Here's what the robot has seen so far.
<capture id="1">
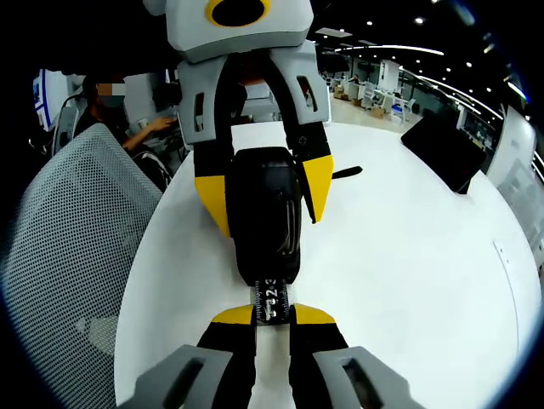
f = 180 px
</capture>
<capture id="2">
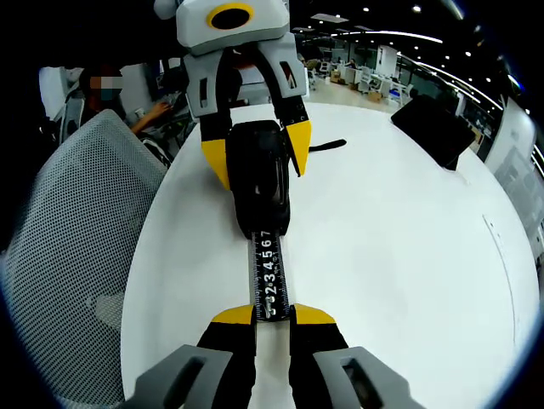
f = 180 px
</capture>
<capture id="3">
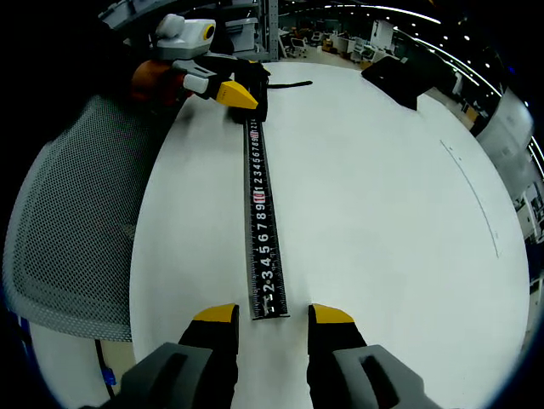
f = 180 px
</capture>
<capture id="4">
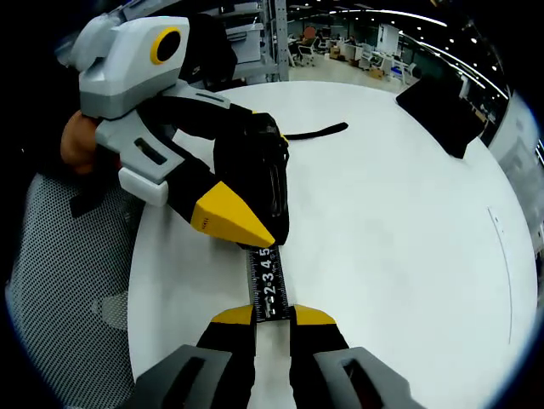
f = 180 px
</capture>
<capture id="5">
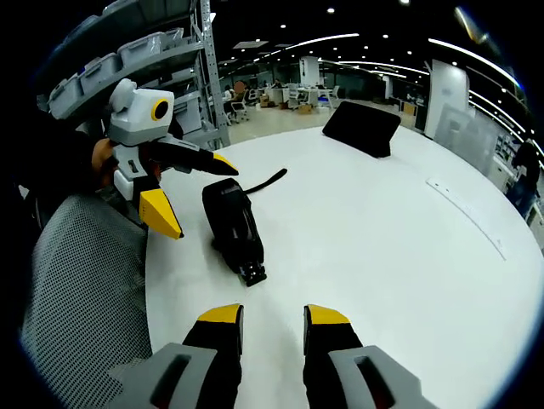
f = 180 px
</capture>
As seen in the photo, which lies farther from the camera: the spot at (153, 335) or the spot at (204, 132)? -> The spot at (204, 132).
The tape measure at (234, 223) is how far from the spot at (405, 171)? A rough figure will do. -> 15 inches.
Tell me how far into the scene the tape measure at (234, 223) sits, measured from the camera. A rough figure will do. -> 7 inches.
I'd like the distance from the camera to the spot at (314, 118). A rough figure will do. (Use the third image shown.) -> 10 inches.
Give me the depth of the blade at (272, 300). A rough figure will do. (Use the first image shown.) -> 5 inches.
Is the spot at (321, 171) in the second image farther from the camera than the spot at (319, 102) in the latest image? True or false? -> False.
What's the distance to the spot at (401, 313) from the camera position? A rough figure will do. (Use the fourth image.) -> 4 inches.
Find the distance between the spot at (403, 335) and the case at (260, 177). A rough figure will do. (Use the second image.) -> 7 inches.
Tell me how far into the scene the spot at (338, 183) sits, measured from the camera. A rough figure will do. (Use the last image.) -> 12 inches.
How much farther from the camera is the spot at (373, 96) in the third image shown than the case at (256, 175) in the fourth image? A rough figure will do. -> 7 inches.
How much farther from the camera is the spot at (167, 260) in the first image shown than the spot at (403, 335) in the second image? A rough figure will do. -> 2 inches.
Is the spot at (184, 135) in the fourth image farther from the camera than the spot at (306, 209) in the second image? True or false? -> True.
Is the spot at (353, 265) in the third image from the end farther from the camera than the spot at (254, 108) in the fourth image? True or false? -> False.
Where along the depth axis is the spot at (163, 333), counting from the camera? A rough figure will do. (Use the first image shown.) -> 4 inches.
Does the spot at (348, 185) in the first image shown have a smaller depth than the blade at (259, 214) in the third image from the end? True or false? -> False.
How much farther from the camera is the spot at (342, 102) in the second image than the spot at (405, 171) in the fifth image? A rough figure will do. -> 88 inches.
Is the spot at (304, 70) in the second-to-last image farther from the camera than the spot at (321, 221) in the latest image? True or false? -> True.
